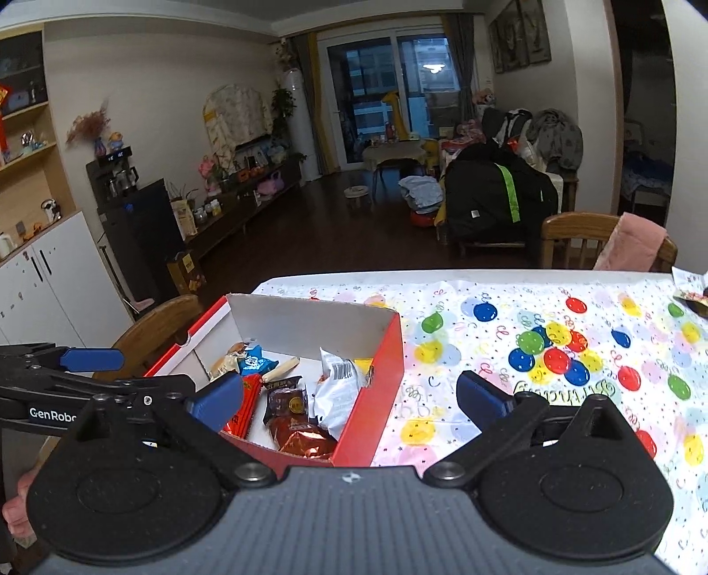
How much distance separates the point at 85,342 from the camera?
4.863ft

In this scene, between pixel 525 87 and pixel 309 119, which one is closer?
pixel 525 87

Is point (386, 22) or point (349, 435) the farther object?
point (386, 22)

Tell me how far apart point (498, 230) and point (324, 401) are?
1829 mm

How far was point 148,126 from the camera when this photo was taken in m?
2.140

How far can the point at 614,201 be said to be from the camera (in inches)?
64.53

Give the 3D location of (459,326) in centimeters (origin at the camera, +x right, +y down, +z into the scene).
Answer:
(17.5, 4.9, 51.1)

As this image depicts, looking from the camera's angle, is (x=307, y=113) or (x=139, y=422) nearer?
(x=139, y=422)

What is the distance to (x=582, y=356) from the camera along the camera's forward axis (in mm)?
398

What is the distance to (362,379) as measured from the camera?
14.95 inches

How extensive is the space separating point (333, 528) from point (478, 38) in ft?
16.775

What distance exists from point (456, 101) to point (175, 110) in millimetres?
3631

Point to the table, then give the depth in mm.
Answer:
[487, 354], 447 mm

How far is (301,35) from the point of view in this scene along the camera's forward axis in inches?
145.44

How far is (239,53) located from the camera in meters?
3.158

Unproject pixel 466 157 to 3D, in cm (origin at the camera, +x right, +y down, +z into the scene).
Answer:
(78.3, -92.7, 199.3)

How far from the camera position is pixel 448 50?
355.7 centimetres

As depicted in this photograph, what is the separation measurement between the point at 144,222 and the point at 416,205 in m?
2.066
